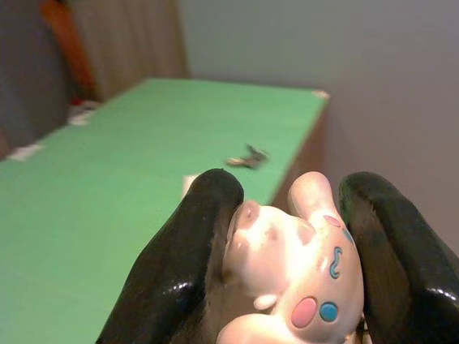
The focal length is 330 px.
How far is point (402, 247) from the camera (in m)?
0.062
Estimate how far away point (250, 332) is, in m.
0.067
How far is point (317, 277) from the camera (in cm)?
7.0
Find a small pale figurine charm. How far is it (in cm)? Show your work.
Position in the image: (296, 264)
Opposite edges: (224, 261), (359, 261)
Size in pixels = 359 - 224 = 135 px
True size ≈ 3.1 cm
Depth = focal length × true size / size in pixels = 330 × 3.1 / 135 = 7.6 cm
